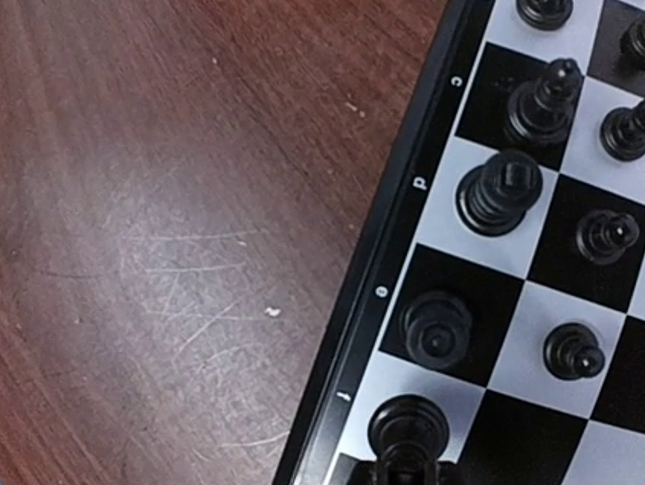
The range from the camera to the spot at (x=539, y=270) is 0.131 m.
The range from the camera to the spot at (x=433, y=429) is 0.118 m.
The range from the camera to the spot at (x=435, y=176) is 0.139 m.
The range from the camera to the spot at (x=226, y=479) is 0.162 m.
